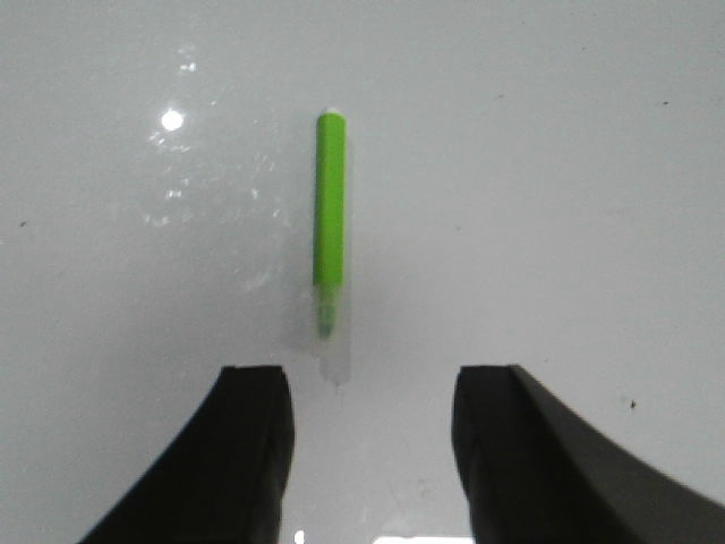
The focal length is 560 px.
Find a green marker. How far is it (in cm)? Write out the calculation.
Position in the image: (331, 124)
Opposite edges: (326, 337), (332, 109)
Span in pixels = √((332 − 326)² + (337 − 109)²) = 228 px
Actual span ≈ 12.2 cm
Depth = focal length × actual span / span in pixels = 560 × 12.2 / 228 = 30.0 cm
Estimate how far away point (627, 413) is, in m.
0.281
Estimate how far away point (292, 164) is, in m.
0.307
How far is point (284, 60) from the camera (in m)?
0.324
